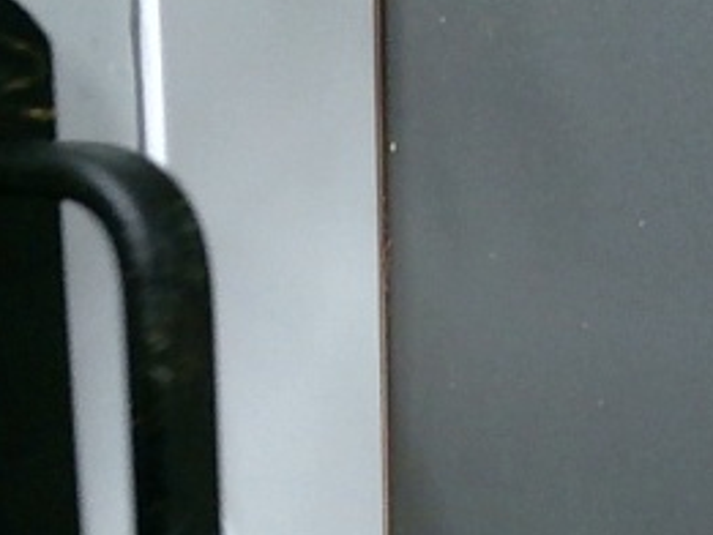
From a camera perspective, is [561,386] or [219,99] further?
[561,386]

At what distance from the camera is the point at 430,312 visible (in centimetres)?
29.5

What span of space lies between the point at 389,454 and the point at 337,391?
0.050 metres

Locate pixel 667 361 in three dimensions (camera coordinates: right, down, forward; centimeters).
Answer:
(8.1, 2.5, 27.1)

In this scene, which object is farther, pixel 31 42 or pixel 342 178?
pixel 342 178

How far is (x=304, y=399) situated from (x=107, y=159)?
11.5cm

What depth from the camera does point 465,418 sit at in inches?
11.59

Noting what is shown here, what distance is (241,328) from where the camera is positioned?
0.213 meters

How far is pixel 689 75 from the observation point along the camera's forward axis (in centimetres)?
26.2

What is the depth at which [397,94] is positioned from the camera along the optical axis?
0.292 m

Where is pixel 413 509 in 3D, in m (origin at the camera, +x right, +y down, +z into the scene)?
(0.017, 0.070, 0.303)

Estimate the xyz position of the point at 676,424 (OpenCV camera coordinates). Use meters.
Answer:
(0.083, 0.041, 0.272)

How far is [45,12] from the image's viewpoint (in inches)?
6.33

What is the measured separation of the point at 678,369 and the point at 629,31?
8.7 cm

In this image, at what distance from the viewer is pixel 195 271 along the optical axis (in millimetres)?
137

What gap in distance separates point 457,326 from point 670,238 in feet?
0.204

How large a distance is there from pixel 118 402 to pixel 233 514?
1.83 inches

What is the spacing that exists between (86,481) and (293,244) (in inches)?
3.31

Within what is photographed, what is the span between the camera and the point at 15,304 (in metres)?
0.151

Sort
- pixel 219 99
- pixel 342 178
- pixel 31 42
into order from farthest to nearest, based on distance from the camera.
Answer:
pixel 342 178
pixel 219 99
pixel 31 42

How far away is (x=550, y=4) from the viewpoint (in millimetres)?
273

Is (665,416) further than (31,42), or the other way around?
(665,416)

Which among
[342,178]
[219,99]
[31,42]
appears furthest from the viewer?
[342,178]
